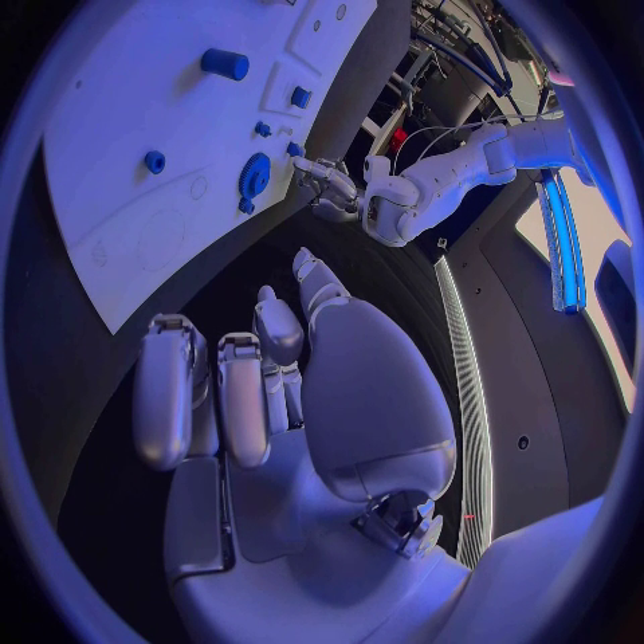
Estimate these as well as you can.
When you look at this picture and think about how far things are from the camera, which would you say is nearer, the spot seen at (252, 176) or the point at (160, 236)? the point at (160, 236)
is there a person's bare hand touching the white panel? no, only a robotic hand is near the panel.
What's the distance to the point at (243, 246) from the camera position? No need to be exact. 36 cm
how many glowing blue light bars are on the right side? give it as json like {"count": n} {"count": 1}
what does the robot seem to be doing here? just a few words handling blue parts on a white board
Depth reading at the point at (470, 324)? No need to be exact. 152 cm
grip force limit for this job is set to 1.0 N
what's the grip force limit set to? the grip force limit is set to 1.0 N.
